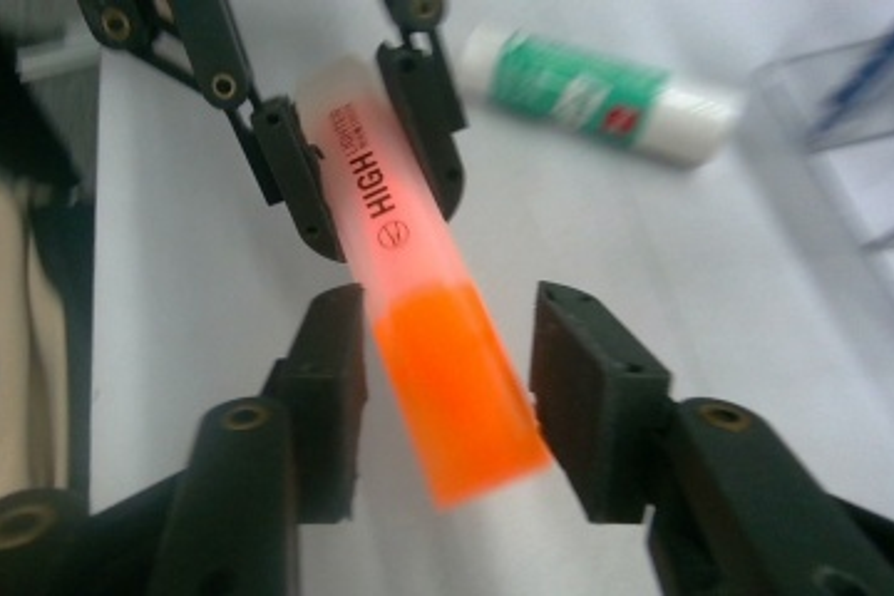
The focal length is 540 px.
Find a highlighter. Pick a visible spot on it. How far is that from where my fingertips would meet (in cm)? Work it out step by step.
Where the fingertips would meet: at (444, 328), depth ≈ 11.2 cm
Highlighter: at (465, 408), depth ≈ 10.6 cm
Ahead = object depth - fingertip depth = 10.6 - 11.2 = -0.6 cm
Right of the fingertips ≈ 0.4 cm
Down from the fingertips ≈ 1.5 cm
Straight-line distance = sqrt(ahead^2 + right^2 + down^2) = sqrt((-0.6)^2 + 0.4^2 + 1.5^2) = 1.7 cm
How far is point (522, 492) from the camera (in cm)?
16.4
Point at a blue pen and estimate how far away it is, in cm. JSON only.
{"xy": [857, 90], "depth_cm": 17.7}
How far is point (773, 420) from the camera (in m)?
0.17
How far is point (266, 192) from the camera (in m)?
0.13
